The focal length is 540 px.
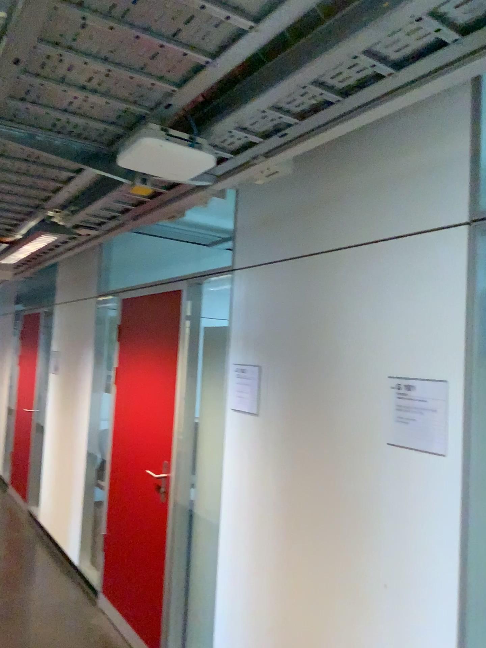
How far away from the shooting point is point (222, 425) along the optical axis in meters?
2.65

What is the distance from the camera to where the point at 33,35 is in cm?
100

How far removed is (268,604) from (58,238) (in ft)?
6.60

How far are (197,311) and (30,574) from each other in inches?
103

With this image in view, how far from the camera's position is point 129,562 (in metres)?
3.27

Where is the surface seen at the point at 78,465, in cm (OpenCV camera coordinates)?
(-132, 120, 433)

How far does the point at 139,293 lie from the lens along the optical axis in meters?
3.42

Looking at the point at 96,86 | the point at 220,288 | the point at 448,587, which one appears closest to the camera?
the point at 96,86

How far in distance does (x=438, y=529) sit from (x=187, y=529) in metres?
1.68

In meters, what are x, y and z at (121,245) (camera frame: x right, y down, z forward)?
(-0.91, -0.54, 4.05)

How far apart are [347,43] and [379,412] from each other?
3.68 ft

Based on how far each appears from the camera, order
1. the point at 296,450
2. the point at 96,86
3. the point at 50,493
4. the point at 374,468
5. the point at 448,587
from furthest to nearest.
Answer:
the point at 50,493 → the point at 296,450 → the point at 374,468 → the point at 448,587 → the point at 96,86

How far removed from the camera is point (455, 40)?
3.24 ft

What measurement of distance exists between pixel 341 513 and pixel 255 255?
114 centimetres

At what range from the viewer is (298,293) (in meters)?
2.13

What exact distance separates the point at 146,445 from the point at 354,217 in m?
1.96

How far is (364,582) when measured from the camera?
1715 mm

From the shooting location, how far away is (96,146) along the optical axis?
154 centimetres

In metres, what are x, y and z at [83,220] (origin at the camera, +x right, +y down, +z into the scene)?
(-0.73, -0.44, 2.47)

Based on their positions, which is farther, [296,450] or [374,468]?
[296,450]

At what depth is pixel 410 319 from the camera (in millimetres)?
1655

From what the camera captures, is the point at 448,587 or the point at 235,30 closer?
the point at 235,30

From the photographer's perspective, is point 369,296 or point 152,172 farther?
point 369,296
